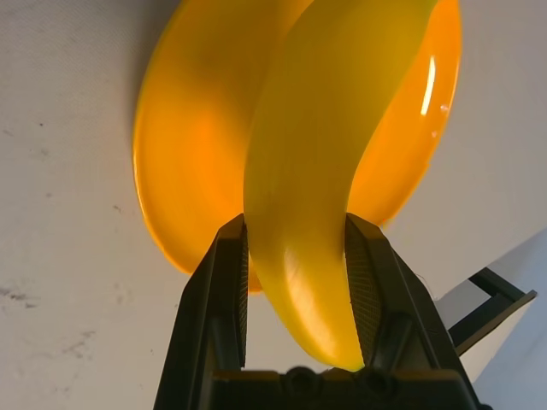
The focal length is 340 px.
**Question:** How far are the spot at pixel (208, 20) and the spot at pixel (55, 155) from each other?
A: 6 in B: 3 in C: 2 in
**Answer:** B

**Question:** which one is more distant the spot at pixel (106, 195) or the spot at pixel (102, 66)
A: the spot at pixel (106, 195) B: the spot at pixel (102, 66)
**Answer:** A

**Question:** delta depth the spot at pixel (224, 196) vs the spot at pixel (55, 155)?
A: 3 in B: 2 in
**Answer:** B

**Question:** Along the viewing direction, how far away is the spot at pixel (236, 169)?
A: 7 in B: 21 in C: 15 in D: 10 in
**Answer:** A

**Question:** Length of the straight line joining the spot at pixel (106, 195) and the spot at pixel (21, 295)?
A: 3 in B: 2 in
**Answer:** A

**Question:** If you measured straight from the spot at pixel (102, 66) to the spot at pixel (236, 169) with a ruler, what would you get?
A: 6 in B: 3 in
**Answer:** B

